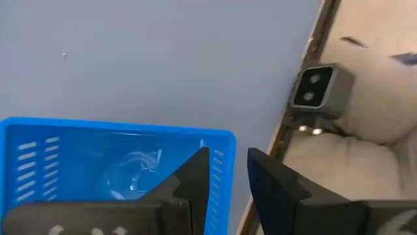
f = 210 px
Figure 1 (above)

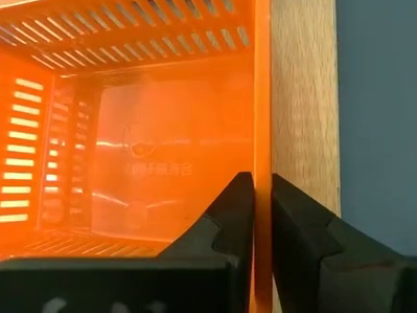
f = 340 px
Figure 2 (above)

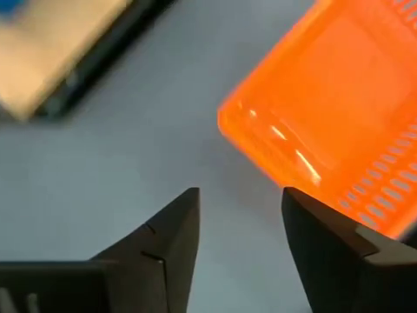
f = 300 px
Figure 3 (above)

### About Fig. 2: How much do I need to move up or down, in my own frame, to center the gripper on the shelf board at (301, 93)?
Go 1.6 centimetres up.

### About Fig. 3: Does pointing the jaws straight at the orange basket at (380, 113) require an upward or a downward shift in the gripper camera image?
Up.

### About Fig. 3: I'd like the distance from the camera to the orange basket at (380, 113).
The orange basket at (380, 113) sits about 19.1 centimetres away.

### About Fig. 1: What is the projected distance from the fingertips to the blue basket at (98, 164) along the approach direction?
6.8 centimetres in the pointing direction.

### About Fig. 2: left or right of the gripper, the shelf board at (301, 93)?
From what I can see, right.

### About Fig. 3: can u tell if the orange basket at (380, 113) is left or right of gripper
From what I can see, right.

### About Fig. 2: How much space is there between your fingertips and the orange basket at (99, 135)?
approx 11.7 centimetres

